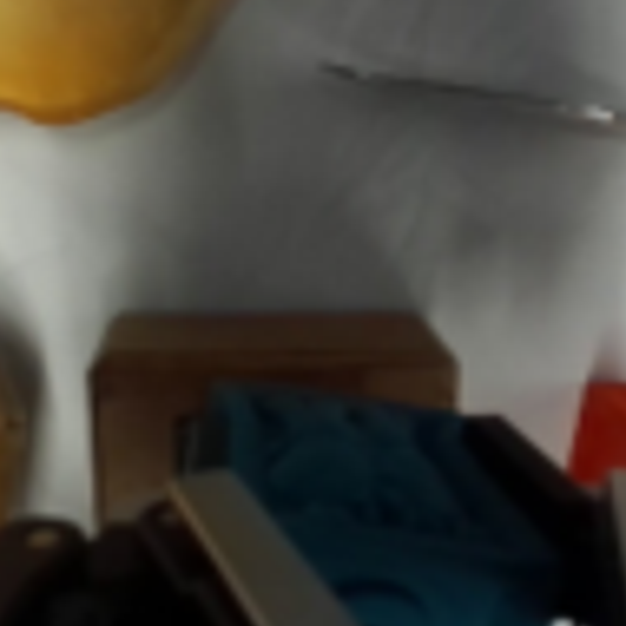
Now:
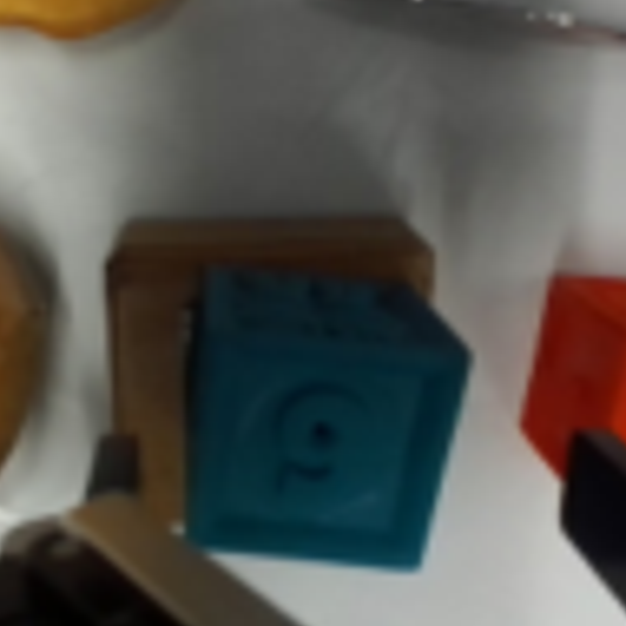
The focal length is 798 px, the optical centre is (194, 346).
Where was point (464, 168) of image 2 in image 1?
[490, 265]
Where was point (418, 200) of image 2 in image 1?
[439, 300]
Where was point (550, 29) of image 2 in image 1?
[586, 124]
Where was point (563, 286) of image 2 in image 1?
[598, 395]
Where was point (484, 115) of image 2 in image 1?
[513, 209]
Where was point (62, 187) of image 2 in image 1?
[48, 278]
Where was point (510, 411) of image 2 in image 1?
hidden
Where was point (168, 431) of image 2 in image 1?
hidden
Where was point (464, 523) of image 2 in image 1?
out of view
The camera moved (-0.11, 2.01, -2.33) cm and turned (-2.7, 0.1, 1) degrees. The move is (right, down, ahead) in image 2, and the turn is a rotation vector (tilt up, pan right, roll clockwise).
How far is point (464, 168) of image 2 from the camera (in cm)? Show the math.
In image 1: (490, 265)
Lens distortion: small
With the camera's turn undone = (490, 265) rotated by (2.7, -0.1, -1) degrees = (488, 222)
Parallax in y = 222 - 168 = 54 px
Pixels from centre = 222 - 346 = -124 px
Depth = (focal length * move down - pixels from centre * move ahead) / parallax = (798 * 2.01 - (-124) * (-2.33)) / 54 = (1603.98 - 288.92) / 54 = 1315.06 / 54 = 24.4 cm
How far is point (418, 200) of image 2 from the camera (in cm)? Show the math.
In image 1: (439, 300)
Lens distortion: small
With the camera's turn undone = (439, 300) rotated by (2.7, -0.1, -1) degrees = (437, 258)
Parallax in y = 258 - 200 = 58 px
Pixels from centre = 258 - 346 = -88 px
Depth = (focal length * move down - pixels from centre * move ahead) / parallax = (798 * 2.01 - (-88) * (-2.33)) / 58 = (1603.98 - 205.04) / 58 = 1398.94 / 58 = 24.1 cm
